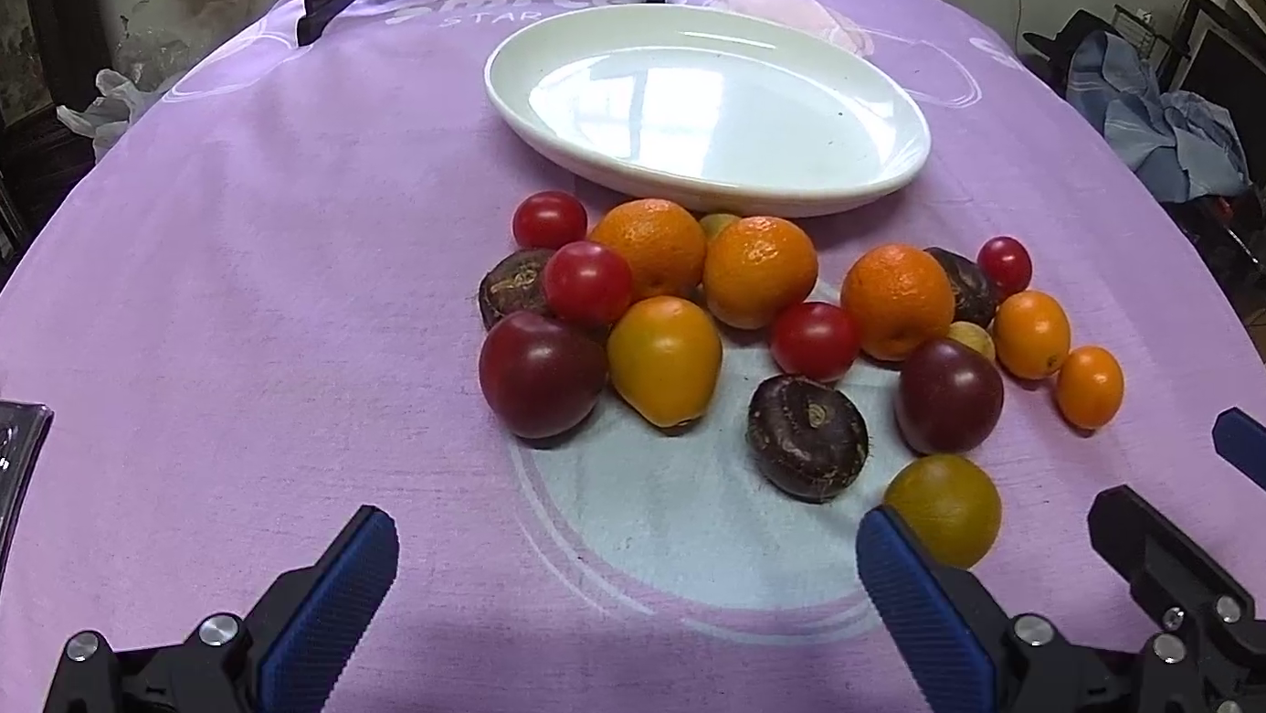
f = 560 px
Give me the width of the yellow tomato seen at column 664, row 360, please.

Around 3.8 cm.

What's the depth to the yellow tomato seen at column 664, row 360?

Around 17.2 cm.

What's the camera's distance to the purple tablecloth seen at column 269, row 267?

Around 22.7 cm.

